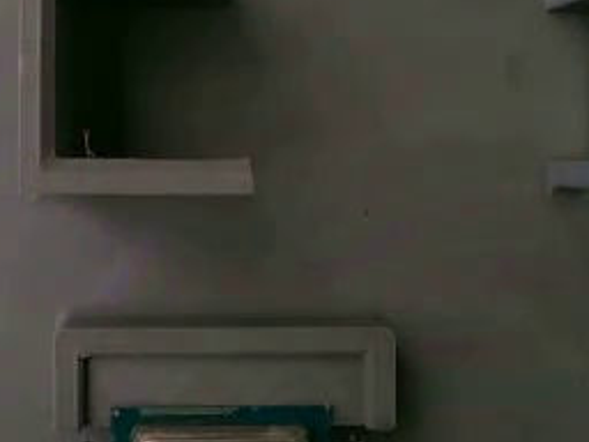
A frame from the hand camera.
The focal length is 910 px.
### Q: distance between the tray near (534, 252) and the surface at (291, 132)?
Looks like 51 millimeters.

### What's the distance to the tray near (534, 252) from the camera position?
Around 178 millimeters.

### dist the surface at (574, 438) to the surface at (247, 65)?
About 92 millimeters, straight-line.

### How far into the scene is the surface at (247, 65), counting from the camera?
The camera is 166 millimeters from the surface at (247, 65).

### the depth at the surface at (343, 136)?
The camera is 170 millimeters from the surface at (343, 136).

